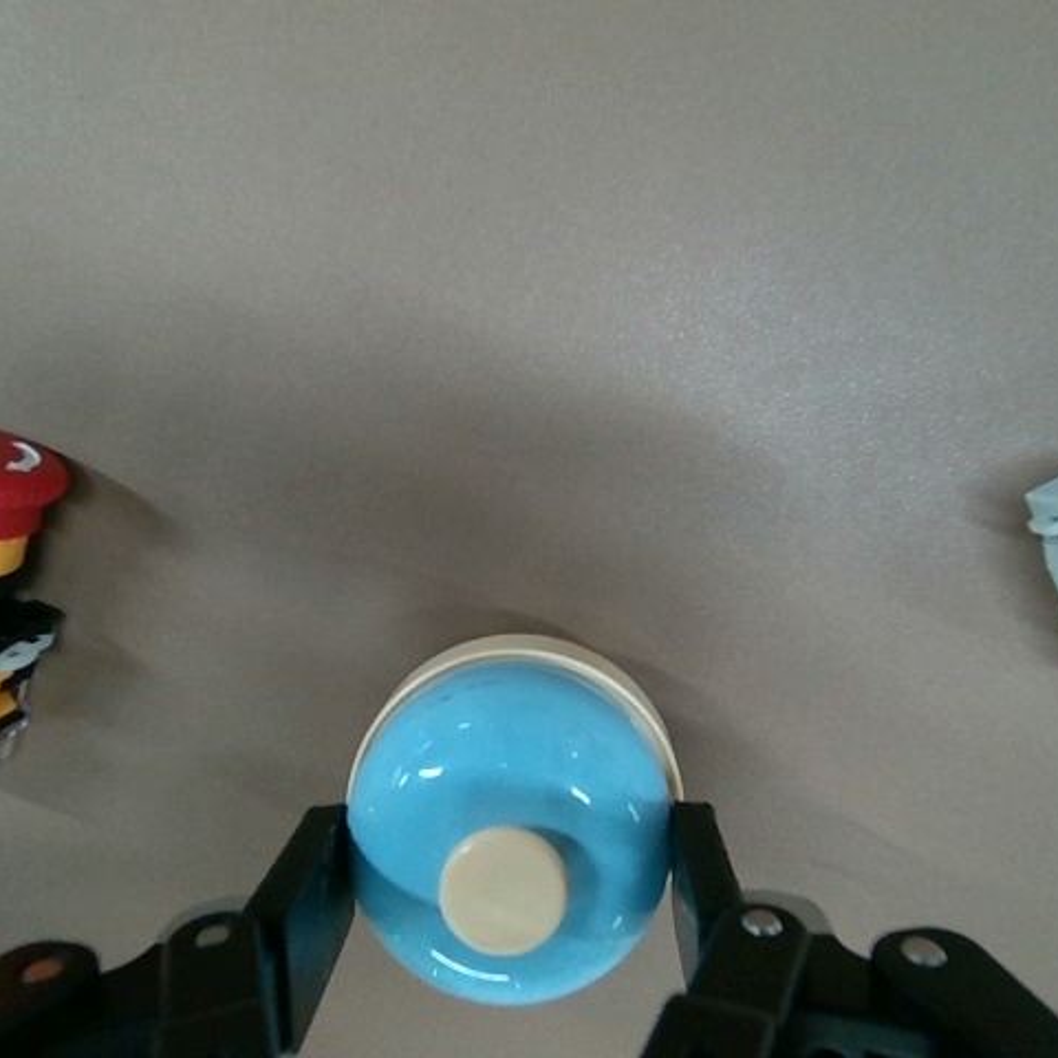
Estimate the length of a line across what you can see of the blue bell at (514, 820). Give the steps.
Actual span ≈ 5.4 cm
Endpoints: (346, 796), (668, 843)
Span in the image = √((668 − 346)² + (843 − 796)²) = 325 px
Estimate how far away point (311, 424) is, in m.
0.182
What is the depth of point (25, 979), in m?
0.101
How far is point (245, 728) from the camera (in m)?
0.192
